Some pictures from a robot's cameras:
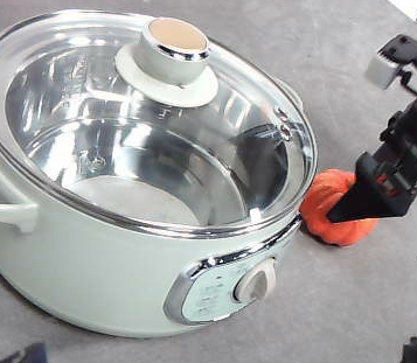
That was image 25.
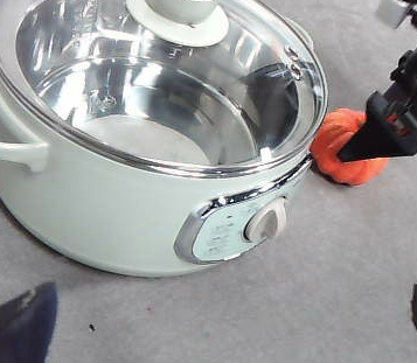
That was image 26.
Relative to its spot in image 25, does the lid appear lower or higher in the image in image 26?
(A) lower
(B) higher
B
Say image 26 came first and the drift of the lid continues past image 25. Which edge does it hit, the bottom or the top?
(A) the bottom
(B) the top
A
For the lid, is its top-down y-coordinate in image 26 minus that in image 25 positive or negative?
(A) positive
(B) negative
B
